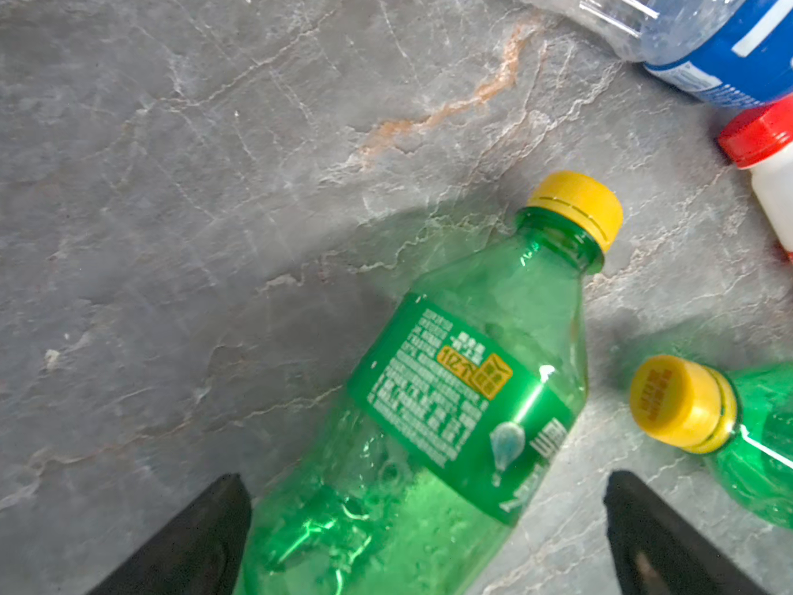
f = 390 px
Compute the displacement from the fingertips to the green yellow-capped bottle seen at <457, 404> in the end-effector frame.
For the tool tip to get to the green yellow-capped bottle seen at <457, 404>, move it 0.01 meters right, 0.02 meters up and 0.01 meters forward.
